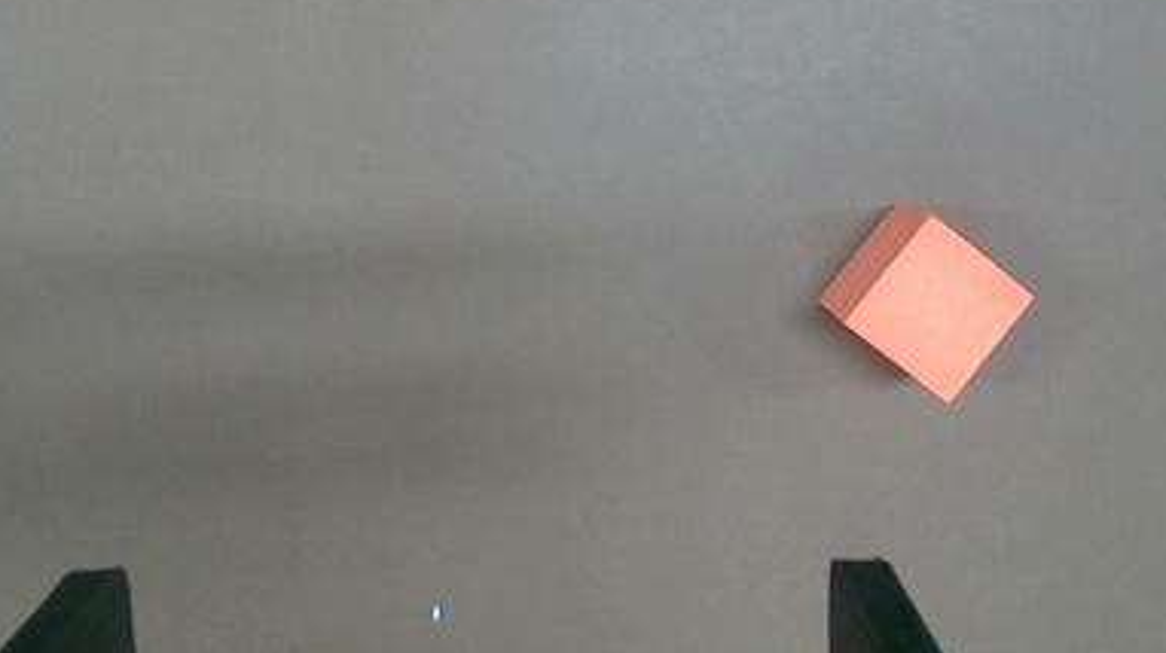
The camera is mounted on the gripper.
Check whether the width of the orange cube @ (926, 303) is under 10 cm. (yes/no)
yes

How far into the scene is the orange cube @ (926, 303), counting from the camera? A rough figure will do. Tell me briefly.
52 cm from the camera.

